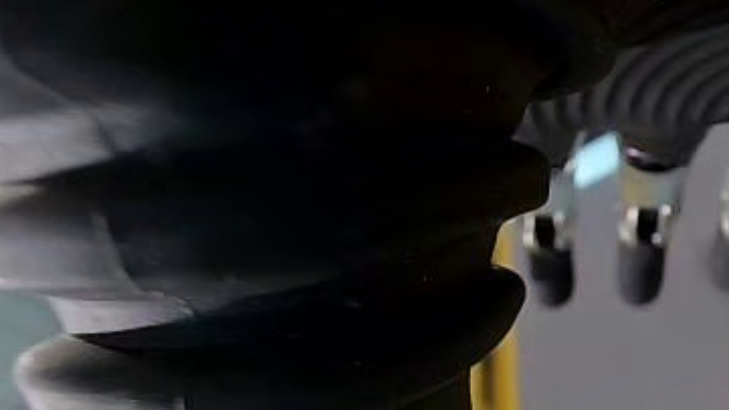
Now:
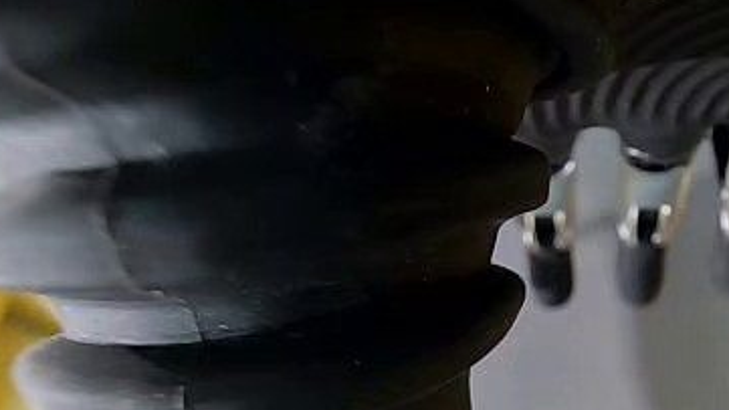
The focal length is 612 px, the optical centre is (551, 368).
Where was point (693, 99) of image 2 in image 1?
on the gripper
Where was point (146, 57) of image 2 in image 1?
on the gripper
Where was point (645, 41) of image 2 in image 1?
on the gripper
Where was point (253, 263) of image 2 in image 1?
on the gripper
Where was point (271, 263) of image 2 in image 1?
on the gripper
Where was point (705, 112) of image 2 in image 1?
on the gripper
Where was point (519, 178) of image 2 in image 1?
on the gripper
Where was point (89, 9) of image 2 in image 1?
on the gripper
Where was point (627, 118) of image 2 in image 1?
on the gripper
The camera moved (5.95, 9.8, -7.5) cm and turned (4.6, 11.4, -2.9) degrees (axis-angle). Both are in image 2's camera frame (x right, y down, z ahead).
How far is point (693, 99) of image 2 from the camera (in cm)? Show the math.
In image 1: it moves with the camera, so can't triangulate
Depth ~ 10.5 cm
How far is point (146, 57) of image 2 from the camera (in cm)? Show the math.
In image 1: it moves with the camera, so can't triangulate
Depth ~ 4.3 cm
